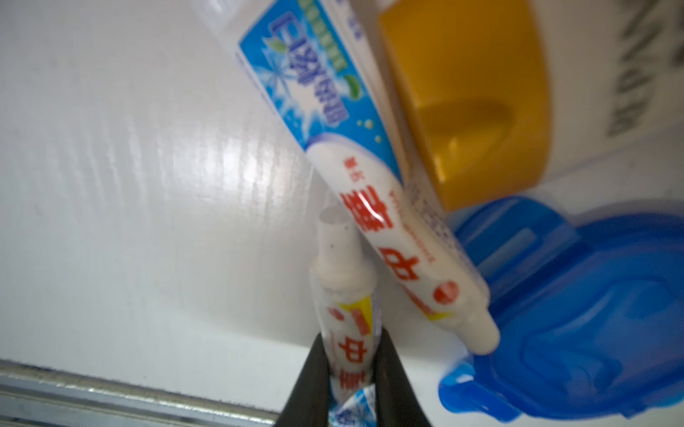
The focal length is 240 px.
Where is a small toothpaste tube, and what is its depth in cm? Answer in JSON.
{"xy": [350, 331], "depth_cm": 7.1}
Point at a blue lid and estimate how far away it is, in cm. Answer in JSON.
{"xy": [587, 286], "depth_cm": 7.6}
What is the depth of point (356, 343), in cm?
7.3
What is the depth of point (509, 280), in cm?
7.7
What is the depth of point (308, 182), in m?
0.071
